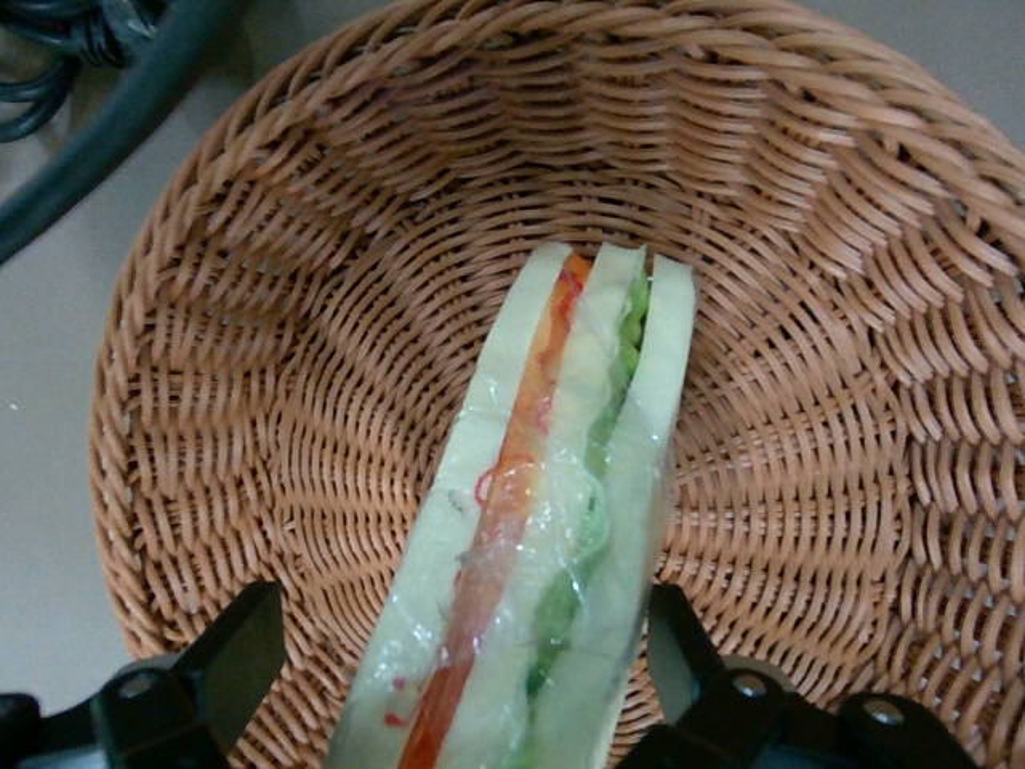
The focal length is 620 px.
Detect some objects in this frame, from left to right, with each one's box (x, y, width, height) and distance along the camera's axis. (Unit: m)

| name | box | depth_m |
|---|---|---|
| brown wicker basket | [91, 0, 934, 769] | 0.221 |
| wrapped sandwich | [325, 245, 370, 524] | 0.123 |

